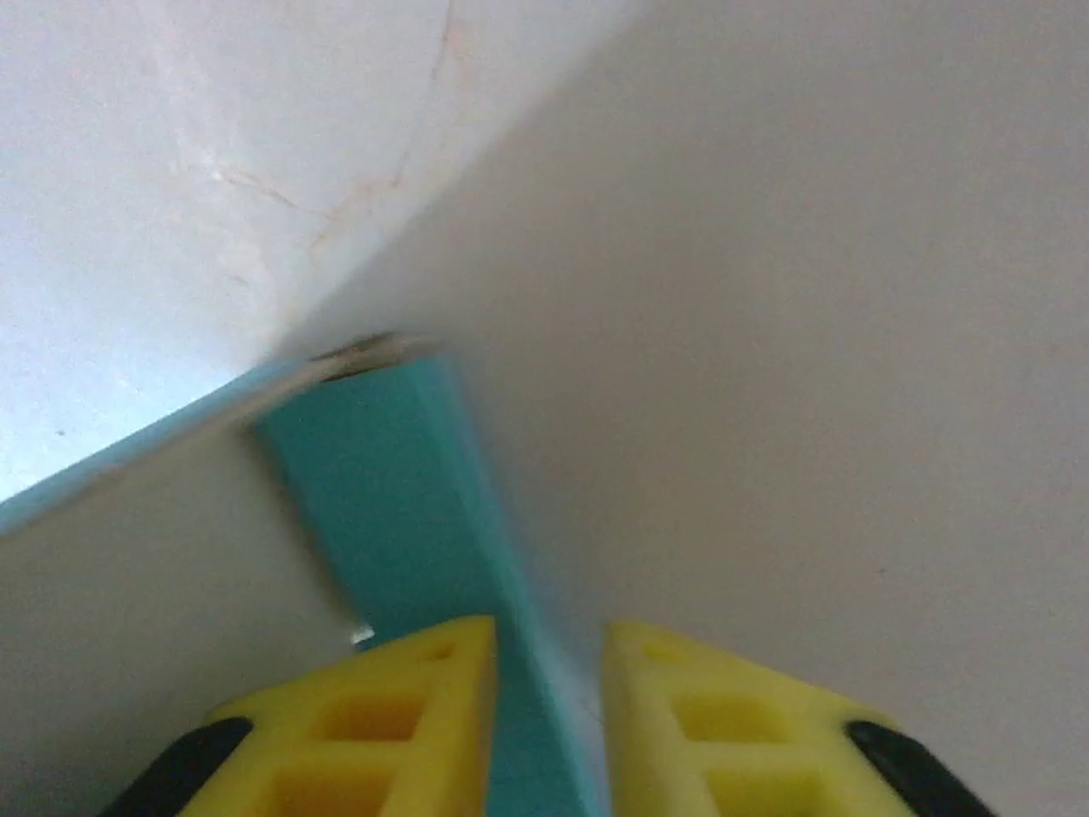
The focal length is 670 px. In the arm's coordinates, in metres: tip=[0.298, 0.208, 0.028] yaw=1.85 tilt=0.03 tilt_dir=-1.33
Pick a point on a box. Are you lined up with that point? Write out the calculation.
Box: at (410, 494)
Spot straight below the gripper: (551, 614)
Offset right in the image ≈ -0.018 m
Offset up in the image ≈ 0.023 m
Image right, in the arm's axes = (cos(yaw), sin(yaw)) = (cos(1.85), sin(1.85)) = (-0.276, 0.961)
Image up, in the arm's axes = (-sin(yaw), cos(yaw)) = (-0.961, -0.276)
Move = offset right × image right + offset up × image up = -0.018 × (-0.276, 0.961) + 0.023 × (-0.961, -0.276) = (-0.017, -0.024) m
New position = tip + move = (0.298, 0.208) + (-0.017, -0.024) = (0.281, 0.184) m
Length of the move = √((-0.017)² + (-0.024)²) = 0.029 m
Lined up (within 0.02 m)? 0.029 ≥ 0.02, so no
